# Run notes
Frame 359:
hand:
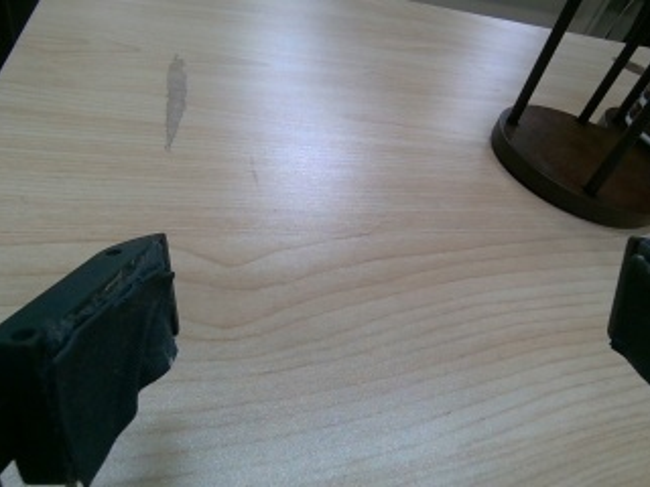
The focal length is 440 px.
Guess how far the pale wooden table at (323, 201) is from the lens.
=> 18.8 cm
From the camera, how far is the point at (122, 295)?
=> 7.1 cm
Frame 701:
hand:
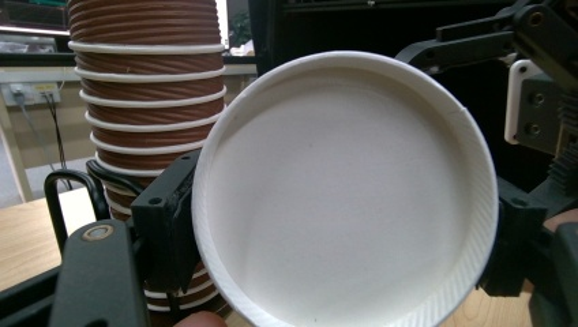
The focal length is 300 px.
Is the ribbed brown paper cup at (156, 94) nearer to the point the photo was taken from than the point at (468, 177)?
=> No
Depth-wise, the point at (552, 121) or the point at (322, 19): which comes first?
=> The point at (552, 121)
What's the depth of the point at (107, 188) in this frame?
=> 19.2 cm
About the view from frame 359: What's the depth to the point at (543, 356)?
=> 15.3 cm
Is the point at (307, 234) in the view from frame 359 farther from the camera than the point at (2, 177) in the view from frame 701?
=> No
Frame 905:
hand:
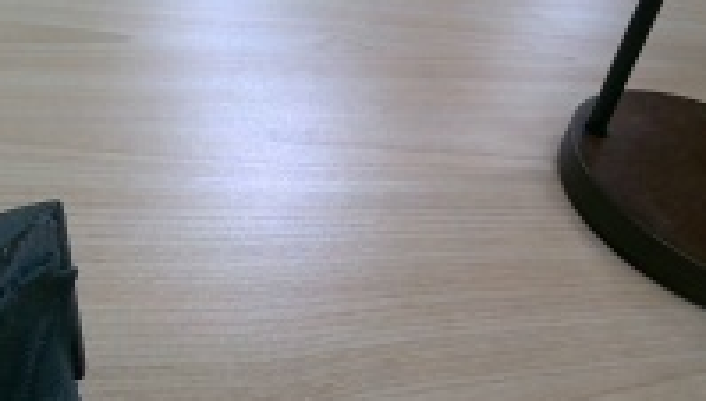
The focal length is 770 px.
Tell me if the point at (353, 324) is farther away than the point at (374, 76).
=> No
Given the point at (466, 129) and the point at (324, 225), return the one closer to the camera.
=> The point at (324, 225)
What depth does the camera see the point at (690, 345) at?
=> 18.9 cm
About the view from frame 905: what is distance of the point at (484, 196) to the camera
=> 22.0 cm
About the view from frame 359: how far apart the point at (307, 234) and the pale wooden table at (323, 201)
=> 2.2 cm
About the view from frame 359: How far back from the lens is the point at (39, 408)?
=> 5.8 cm
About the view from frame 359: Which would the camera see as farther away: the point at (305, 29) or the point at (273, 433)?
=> The point at (305, 29)
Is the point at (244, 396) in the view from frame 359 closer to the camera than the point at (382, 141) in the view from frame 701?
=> No
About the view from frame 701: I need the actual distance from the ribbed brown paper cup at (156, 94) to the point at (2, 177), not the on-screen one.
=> 187.9 cm
